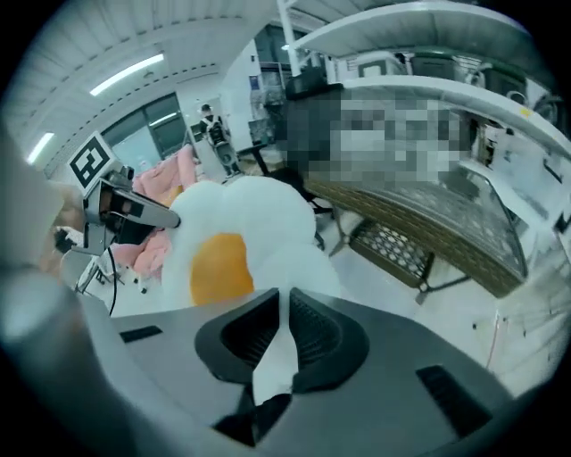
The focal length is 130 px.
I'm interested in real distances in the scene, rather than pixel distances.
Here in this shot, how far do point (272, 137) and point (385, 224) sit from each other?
437.9cm

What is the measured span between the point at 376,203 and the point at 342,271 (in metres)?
0.383

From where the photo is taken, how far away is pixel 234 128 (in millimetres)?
2828

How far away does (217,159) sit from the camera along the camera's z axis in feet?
9.853

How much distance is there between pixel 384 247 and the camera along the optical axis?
0.500 meters

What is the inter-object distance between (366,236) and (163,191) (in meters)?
1.352

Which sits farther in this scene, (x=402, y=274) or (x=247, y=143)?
(x=247, y=143)

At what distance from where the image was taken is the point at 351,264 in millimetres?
535

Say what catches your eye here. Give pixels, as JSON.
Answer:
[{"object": "yolk", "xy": [216, 269]}]

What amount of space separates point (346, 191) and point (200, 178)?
345.2cm

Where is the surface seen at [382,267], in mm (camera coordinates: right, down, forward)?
(387, 160, 456)

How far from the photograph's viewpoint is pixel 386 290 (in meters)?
0.430

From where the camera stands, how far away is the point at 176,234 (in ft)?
0.532

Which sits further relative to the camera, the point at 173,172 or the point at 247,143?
the point at 247,143

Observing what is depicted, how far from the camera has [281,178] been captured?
0.877 meters

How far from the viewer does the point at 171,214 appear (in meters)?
0.152

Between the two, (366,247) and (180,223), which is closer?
(180,223)

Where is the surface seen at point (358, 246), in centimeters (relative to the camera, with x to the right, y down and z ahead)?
(30.7, 8.3, 52.1)
